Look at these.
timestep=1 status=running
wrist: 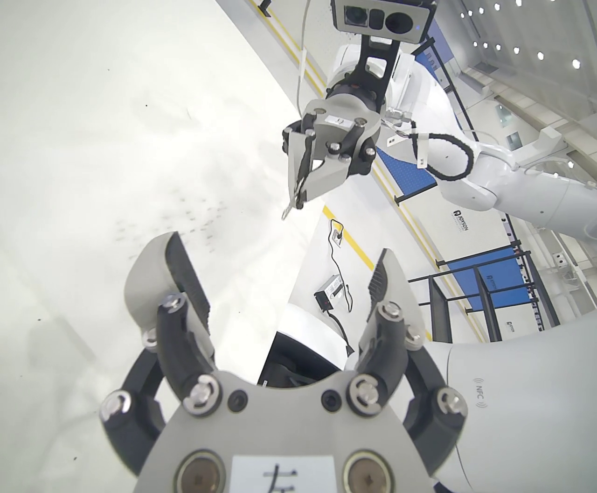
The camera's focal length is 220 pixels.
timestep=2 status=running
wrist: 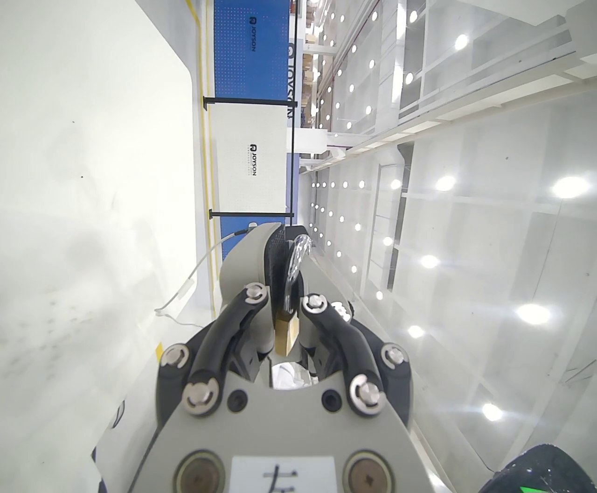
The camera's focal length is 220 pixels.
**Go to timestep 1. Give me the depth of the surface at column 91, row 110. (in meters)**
0.23 m

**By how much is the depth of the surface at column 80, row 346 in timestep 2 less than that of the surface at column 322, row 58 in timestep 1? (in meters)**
2.32 m

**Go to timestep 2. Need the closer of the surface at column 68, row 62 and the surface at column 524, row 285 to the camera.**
The surface at column 68, row 62

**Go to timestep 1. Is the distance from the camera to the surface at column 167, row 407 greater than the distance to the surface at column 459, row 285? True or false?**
False

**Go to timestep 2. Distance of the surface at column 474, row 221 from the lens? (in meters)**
5.46 m

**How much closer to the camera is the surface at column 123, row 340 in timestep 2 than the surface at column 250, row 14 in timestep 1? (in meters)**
1.80 m

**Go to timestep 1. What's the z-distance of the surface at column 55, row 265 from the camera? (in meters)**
0.18 m

